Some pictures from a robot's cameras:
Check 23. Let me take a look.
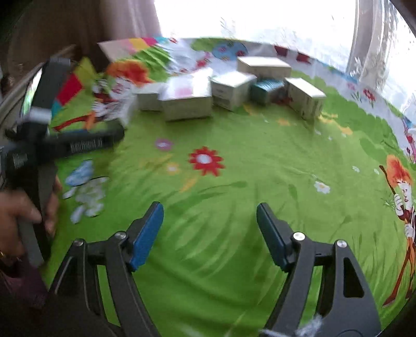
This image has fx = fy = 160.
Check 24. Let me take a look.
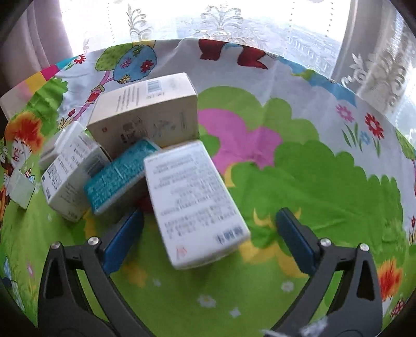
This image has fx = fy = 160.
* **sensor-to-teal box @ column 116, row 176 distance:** 0.101 m
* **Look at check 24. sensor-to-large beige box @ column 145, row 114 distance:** 0.115 m
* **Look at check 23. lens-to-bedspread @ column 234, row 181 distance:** 0.150 m
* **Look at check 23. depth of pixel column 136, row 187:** 0.151 m
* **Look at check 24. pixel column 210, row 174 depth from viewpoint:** 0.088 m
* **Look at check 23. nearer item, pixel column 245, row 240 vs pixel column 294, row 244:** pixel column 294, row 244
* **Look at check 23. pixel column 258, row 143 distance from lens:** 0.179 m
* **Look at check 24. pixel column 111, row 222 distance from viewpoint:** 0.106 m
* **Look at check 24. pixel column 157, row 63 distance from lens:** 0.214 m
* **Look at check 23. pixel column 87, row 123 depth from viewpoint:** 0.241 m
